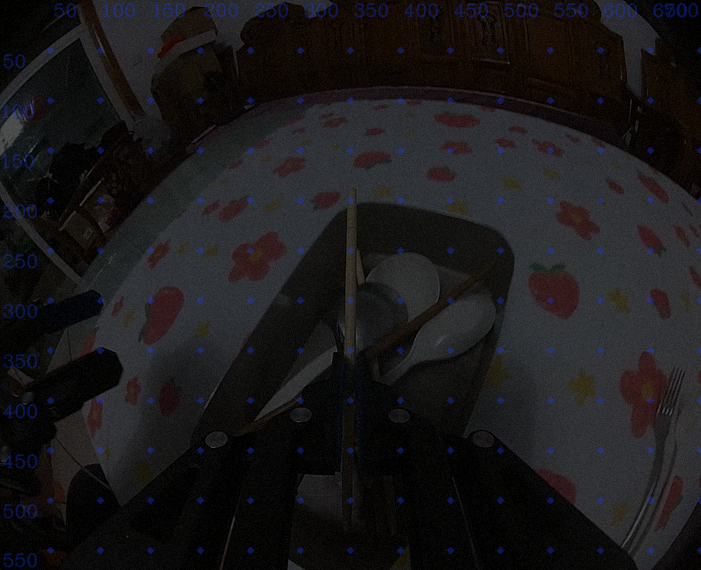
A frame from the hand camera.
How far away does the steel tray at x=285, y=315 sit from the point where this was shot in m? 0.165
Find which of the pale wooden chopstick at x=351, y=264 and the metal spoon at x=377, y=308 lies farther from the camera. metal spoon
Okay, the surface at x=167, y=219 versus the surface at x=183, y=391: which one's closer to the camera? surface at x=183, y=391
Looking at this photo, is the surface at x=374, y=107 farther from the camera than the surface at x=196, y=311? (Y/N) Y
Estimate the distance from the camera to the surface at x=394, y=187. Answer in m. 0.278
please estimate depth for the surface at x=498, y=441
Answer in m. 0.063
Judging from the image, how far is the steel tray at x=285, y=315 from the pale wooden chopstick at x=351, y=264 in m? 0.058
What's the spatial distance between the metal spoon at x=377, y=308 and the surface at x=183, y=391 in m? 0.184
